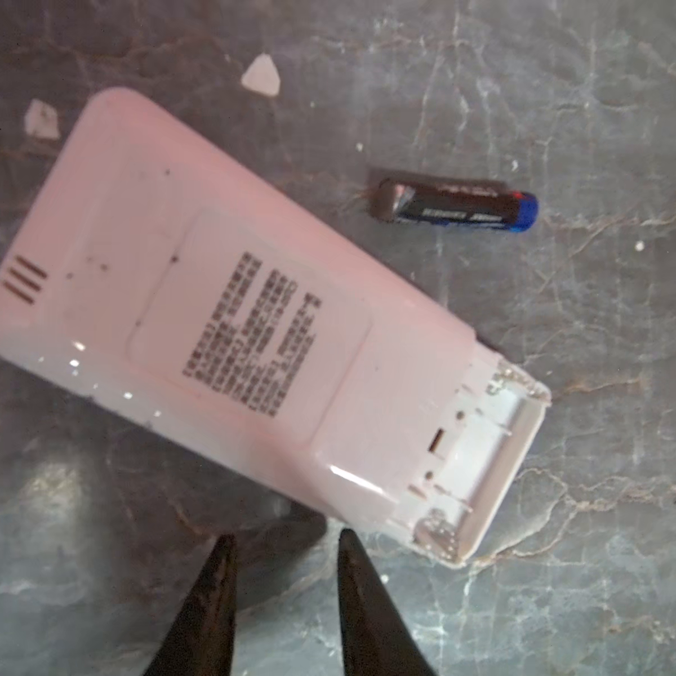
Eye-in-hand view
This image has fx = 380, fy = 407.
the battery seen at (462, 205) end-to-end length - 0.04 m
